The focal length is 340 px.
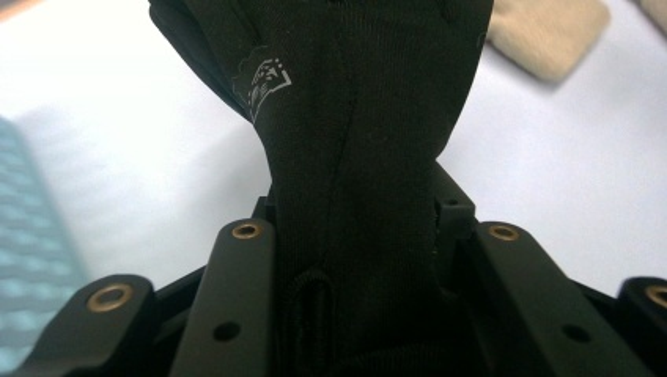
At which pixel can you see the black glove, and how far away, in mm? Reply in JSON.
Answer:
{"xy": [354, 142], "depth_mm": 83}

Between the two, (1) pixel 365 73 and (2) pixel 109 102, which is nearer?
(1) pixel 365 73

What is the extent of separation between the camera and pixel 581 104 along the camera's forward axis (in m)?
0.223

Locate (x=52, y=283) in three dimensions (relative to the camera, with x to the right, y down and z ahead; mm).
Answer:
(-128, 44, 154)

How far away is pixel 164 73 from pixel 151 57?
0.057 ft

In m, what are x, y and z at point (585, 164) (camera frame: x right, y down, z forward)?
(0.157, -0.015, 0.209)

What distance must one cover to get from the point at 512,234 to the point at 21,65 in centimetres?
31.6

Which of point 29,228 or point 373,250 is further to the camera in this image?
point 29,228

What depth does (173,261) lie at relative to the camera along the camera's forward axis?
7.48 inches

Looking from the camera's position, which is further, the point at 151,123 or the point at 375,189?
the point at 151,123

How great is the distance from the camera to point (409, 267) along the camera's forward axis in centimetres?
8.0

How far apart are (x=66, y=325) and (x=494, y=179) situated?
20.9cm

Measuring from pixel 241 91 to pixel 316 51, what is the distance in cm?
2.3

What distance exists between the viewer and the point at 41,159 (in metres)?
0.210

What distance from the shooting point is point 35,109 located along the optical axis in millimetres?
223

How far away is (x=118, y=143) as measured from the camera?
21.5 centimetres

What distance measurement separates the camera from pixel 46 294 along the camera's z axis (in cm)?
14.7

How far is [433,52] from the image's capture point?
0.087 meters
